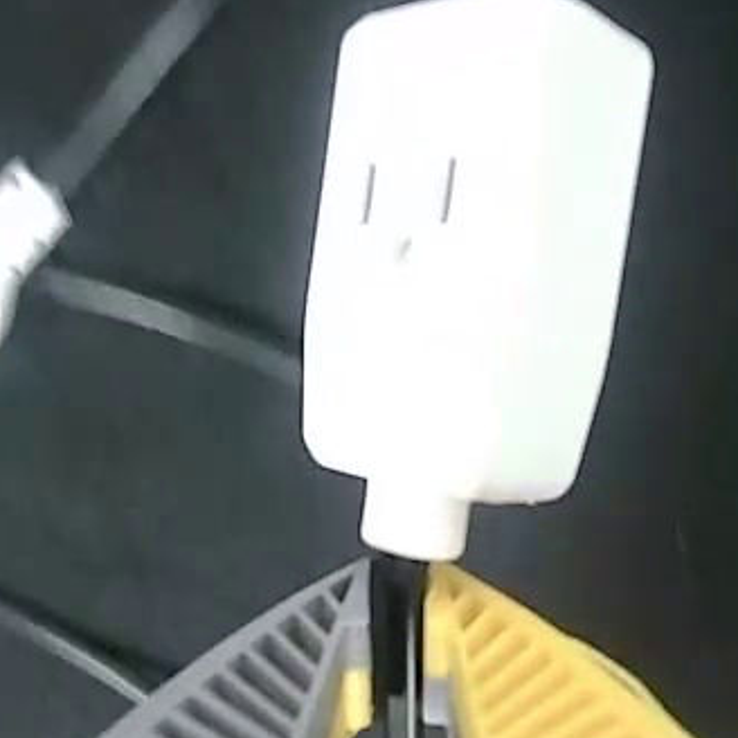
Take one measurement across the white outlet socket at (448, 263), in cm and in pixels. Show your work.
Physical span ≈ 3.7 cm
Opposite edges: (314, 244), (619, 289)
Span in the image = sqrt((619 - 314)^2 + (289 - 244)^2) = 308 px
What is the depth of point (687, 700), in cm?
24.7
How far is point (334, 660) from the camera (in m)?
0.11
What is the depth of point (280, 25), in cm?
18.5
